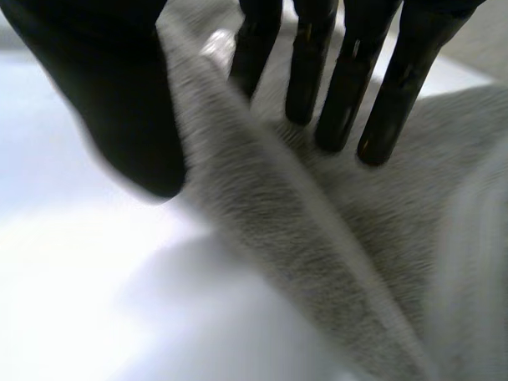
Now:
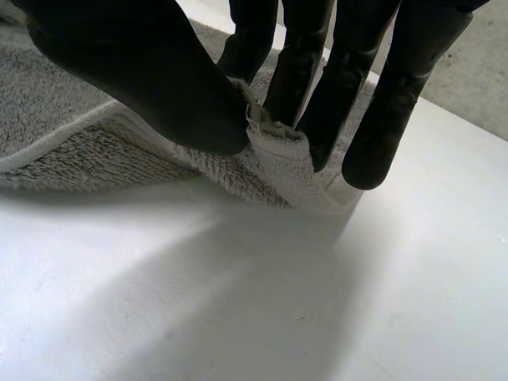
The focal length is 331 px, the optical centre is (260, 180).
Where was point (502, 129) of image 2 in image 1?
out of view
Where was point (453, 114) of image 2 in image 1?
out of view
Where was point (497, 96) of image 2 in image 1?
out of view
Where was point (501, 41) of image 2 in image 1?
out of view
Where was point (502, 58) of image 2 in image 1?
out of view
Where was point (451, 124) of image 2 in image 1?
out of view
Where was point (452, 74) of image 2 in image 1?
out of view
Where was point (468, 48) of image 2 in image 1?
out of view
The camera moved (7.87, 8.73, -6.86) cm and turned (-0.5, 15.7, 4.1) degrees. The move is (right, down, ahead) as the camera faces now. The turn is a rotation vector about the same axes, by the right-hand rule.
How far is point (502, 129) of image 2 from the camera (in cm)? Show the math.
Same point in image 1: out of view, so can't triangulate
Estimated depth: about 53.3 cm
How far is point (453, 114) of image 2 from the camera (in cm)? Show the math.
Same point in image 1: out of view, so can't triangulate
Estimated depth: about 55.6 cm
